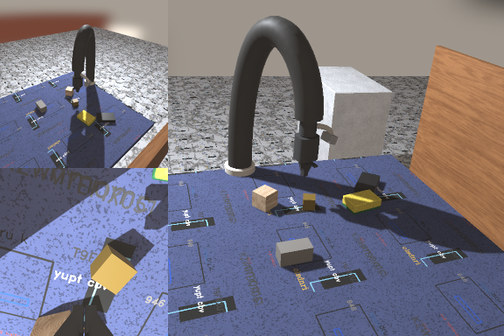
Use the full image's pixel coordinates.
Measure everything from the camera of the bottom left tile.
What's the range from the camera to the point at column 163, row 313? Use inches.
roughly 7.8 in
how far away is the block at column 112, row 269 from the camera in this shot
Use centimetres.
roughly 14.4 cm
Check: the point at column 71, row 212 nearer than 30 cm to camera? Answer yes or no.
yes
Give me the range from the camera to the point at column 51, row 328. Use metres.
roughly 0.175 m
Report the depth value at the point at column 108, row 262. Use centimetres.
roughly 14.1 cm
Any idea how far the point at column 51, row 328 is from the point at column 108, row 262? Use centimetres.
roughly 10.6 cm
